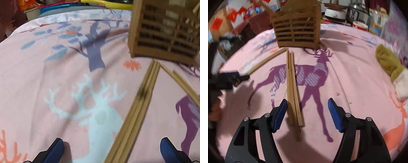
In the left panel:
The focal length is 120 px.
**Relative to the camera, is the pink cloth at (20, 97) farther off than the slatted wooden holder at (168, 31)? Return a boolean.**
False

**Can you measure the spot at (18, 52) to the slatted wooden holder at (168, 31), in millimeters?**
About 305mm

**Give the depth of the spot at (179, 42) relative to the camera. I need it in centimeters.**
About 17.8cm

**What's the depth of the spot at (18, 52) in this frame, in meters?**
About 0.228m

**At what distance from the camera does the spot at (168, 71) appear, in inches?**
About 7.3in

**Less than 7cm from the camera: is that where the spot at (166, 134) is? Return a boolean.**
False

